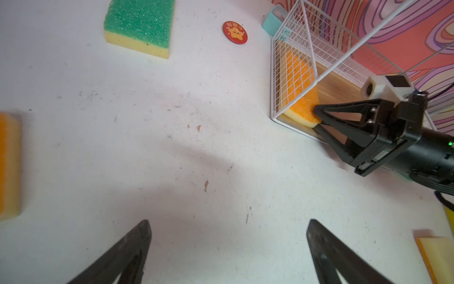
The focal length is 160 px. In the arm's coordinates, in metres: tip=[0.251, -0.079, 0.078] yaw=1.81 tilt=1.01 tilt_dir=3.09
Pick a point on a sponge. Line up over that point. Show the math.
Sponge: at (137, 22)
Spot straight below the gripper: (196, 230)
Gap right in the image ≈ -0.095 m
Gap up in the image ≈ 0.209 m
Image right, in the arm's axes = (cos(yaw), sin(yaw)) = (cos(1.81), sin(1.81)) = (-0.237, 0.972)
Image up, in the arm's axes = (-sin(yaw), cos(yaw)) = (-0.972, -0.237)
Move = gap right × image right + gap up × image up = -0.095 × (-0.237, 0.972) + 0.209 × (-0.972, -0.237) = (-0.181, -0.142) m
Target = tip + move = (0.251, -0.079) + (-0.181, -0.142) = (0.070, -0.221) m
Distance to move = √((-0.181)² + (-0.142)²) = 0.230 m
Lined up to begin with (within 0.02 m)? 0.230 ≥ 0.02, so no
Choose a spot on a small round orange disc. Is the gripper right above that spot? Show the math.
Small round orange disc: at (235, 33)
Spot straight below the gripper: (196, 230)
Gap right in the image ≈ 0.044 m
Gap up in the image ≈ 0.292 m
Image right, in the arm's axes = (cos(yaw), sin(yaw)) = (cos(1.81), sin(1.81)) = (-0.237, 0.972)
Image up, in the arm's axes = (-sin(yaw), cos(yaw)) = (-0.972, -0.237)
Move = gap right × image right + gap up × image up = 0.044 × (-0.237, 0.972) + 0.292 × (-0.972, -0.237) = (-0.294, -0.026) m
Target = tip + move = (0.251, -0.079) + (-0.294, -0.026) = (-0.043, -0.105) m
Distance to move = √((-0.294)² + (-0.026)²) = 0.295 m
Lined up (within 0.02 m)? 0.295 ≥ 0.02, so no
